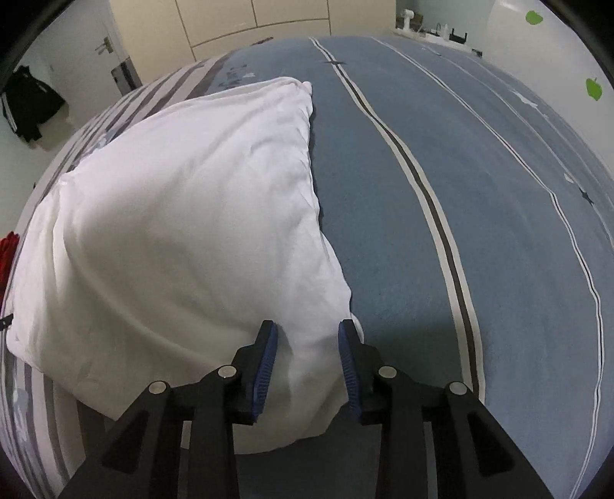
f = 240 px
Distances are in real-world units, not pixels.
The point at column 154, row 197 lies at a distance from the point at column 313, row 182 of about 4.9 in.
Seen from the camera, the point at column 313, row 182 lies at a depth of 7.0 in.
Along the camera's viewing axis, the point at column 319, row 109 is 9.1 in out.
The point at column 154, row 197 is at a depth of 5.9 in.
